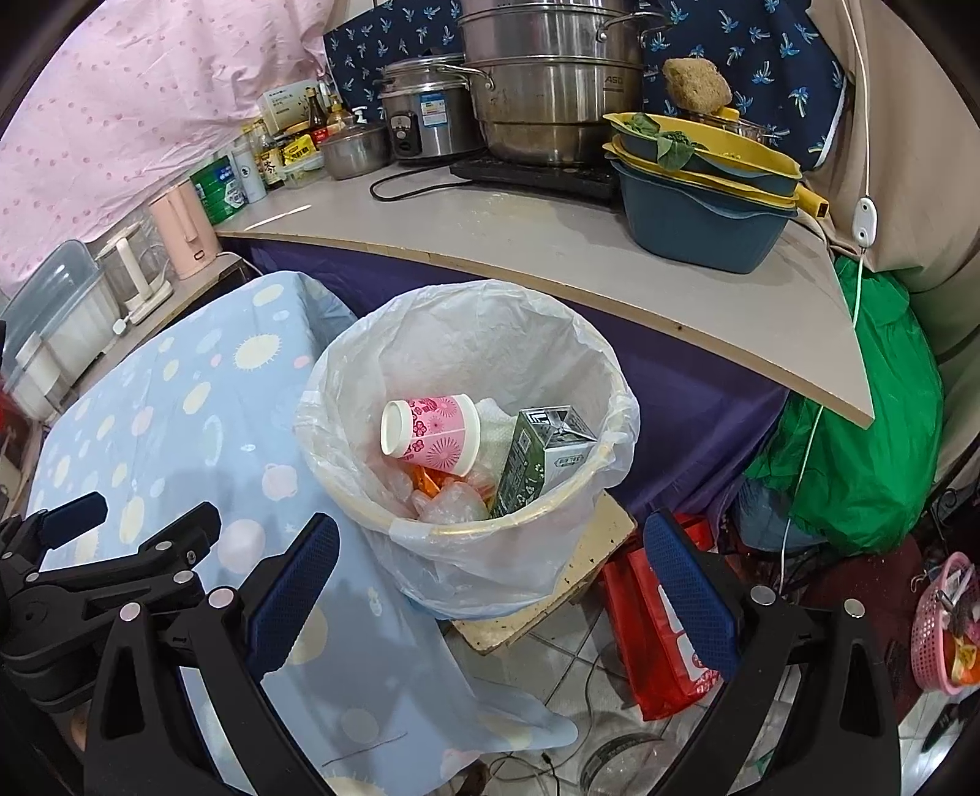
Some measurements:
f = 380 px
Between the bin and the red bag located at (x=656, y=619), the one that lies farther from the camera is the red bag.
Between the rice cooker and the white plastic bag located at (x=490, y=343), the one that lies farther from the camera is the rice cooker.
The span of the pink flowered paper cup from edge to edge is 6.7 cm.
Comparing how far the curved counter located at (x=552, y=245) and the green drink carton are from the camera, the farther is the curved counter.
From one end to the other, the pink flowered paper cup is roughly 9.5 cm.
